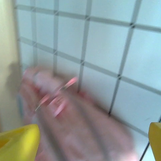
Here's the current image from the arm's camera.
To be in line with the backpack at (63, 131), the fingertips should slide 6cm to the left.
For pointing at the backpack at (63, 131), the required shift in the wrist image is down.
